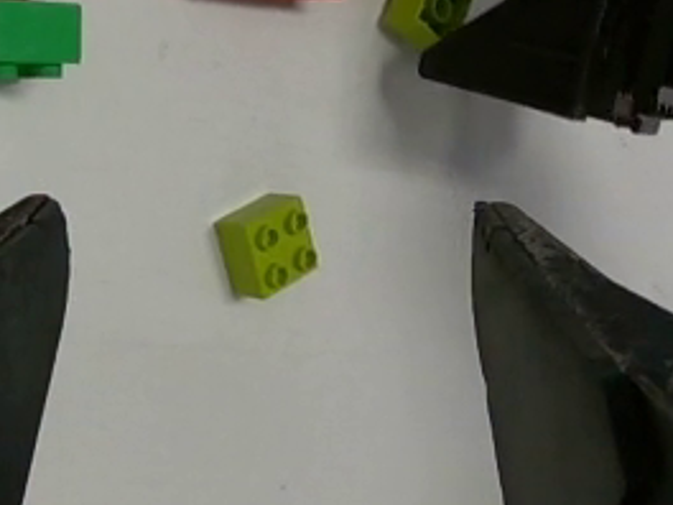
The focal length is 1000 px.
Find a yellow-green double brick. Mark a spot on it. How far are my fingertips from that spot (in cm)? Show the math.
Where the fingertips would meet: at (266, 222), depth ≈ 14.9 cm
Yellow-green double brick: at (266, 246), depth ≈ 38.7 cm
Ahead = object depth - fingertip depth = 38.7 - 14.9 = 23.8 cm
Right of the fingertips ≈ -0.8 cm
Down from the fingertips ≈ 3.6 cm
Distance = sqrt(ahead^2 + right^2 + down^2) = sqrt(23.8^2 + (-0.8)^2 + 3.6^2) = 24.1 cm
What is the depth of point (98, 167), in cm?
35.9
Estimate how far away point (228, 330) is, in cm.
40.1
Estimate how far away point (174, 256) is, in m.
0.382
